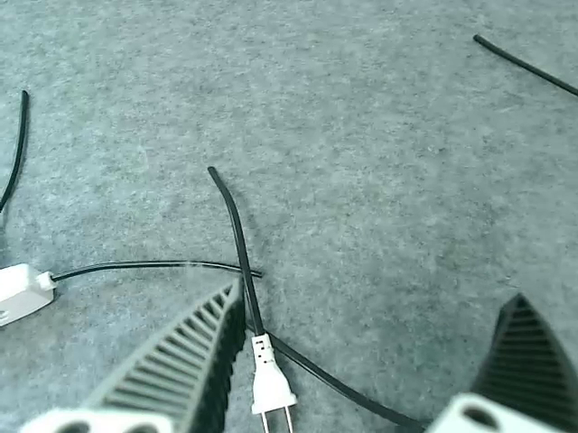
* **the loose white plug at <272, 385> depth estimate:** 215 millimeters
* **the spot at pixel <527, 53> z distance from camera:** 303 millimeters
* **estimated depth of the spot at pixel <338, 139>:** 284 millimeters
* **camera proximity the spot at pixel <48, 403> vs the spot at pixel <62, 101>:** The spot at pixel <48, 403>
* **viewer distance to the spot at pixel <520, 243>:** 248 millimeters
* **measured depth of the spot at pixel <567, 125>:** 277 millimeters
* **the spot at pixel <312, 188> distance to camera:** 271 millimeters
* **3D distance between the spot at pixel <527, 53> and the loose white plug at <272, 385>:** 294 millimeters
